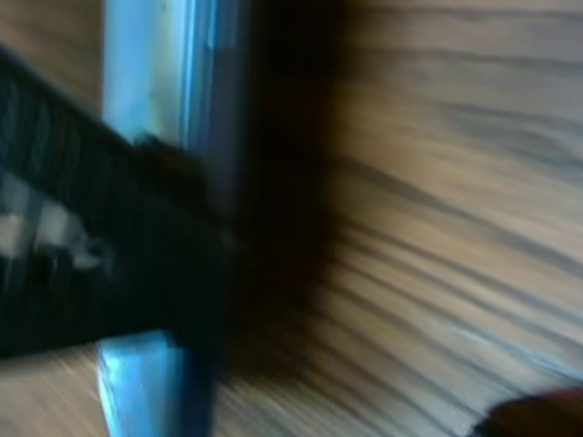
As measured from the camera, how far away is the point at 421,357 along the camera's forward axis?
0.105m

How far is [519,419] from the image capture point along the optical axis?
96 mm

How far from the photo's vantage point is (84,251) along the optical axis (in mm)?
76

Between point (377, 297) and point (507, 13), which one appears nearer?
point (507, 13)

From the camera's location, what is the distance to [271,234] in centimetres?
12.1

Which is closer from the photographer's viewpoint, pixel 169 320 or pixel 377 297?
pixel 169 320

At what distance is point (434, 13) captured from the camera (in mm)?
94

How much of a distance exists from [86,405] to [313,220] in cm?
11.2

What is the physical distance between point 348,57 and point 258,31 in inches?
0.83

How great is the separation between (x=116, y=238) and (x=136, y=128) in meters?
0.054

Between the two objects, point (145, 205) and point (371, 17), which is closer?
point (145, 205)

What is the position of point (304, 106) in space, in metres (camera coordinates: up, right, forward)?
(0.020, 0.002, 0.111)

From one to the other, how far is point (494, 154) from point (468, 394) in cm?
3.9

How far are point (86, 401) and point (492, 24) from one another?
0.155 metres

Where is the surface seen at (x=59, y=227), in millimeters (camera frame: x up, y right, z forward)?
(-1, -30, 72)

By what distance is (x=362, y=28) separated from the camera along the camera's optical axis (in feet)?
0.332

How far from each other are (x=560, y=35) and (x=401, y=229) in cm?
3.6

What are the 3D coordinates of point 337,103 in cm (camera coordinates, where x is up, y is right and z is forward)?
(2.0, 0.8, 10.7)

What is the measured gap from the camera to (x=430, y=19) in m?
0.094

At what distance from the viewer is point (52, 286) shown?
0.239 feet

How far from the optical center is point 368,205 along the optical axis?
10.6 cm
